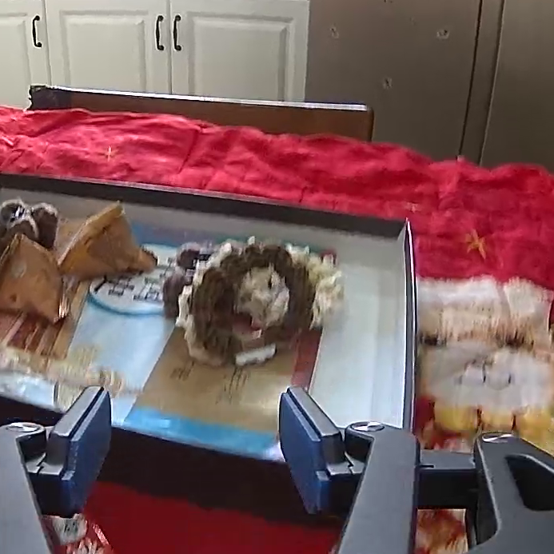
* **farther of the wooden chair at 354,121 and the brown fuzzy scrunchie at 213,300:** the wooden chair
